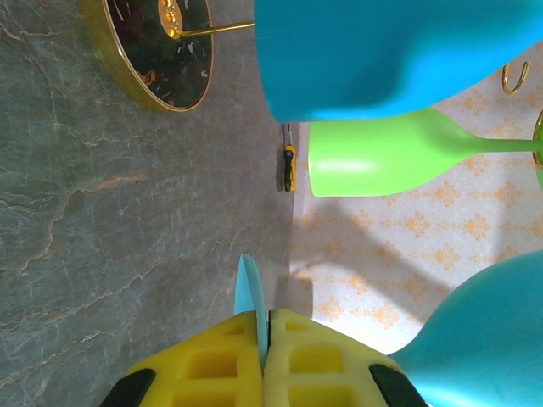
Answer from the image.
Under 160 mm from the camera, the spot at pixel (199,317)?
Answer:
No
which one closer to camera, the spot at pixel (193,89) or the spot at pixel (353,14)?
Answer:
spot at pixel (353,14)
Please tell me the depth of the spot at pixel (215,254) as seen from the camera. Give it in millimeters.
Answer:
415
